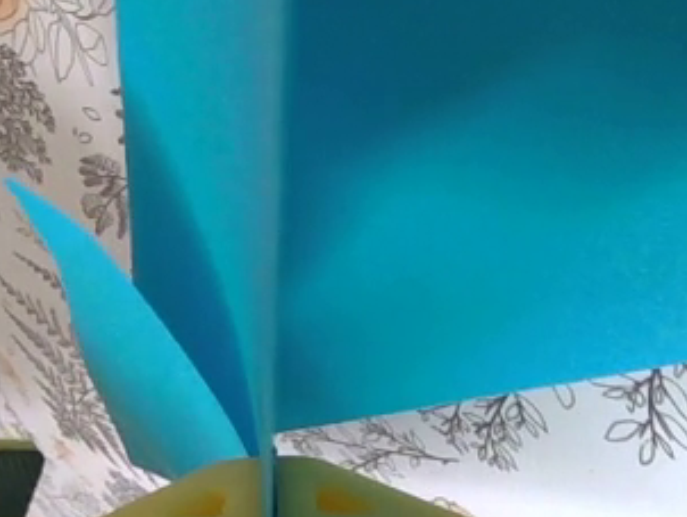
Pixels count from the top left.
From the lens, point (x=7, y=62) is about 7.7 in away.
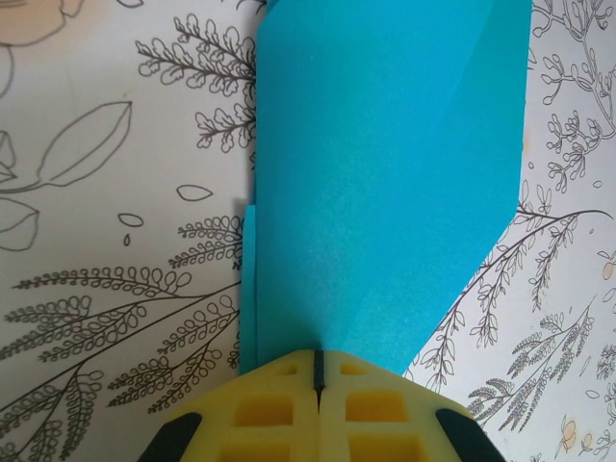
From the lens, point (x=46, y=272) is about 2.6 in away.
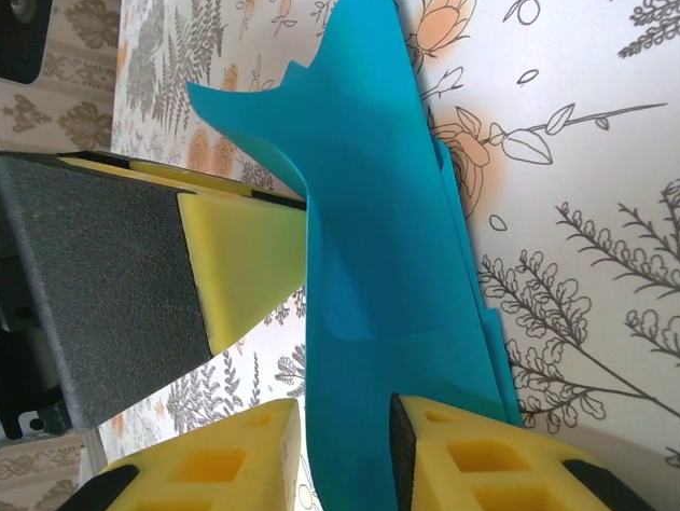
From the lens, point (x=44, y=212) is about 3.1 in away.
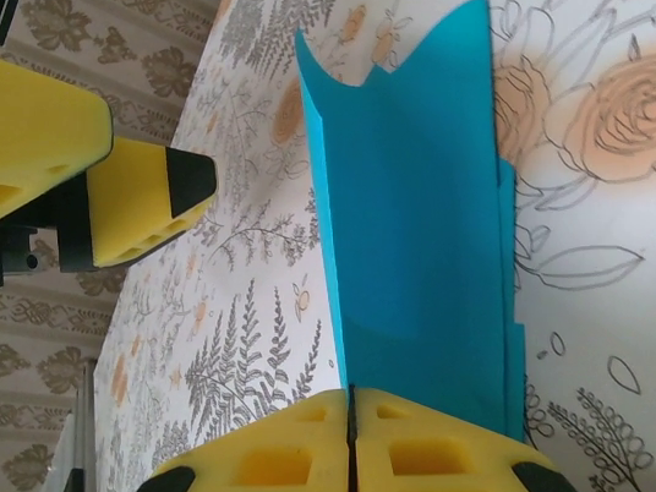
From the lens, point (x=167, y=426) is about 11.3 in away.
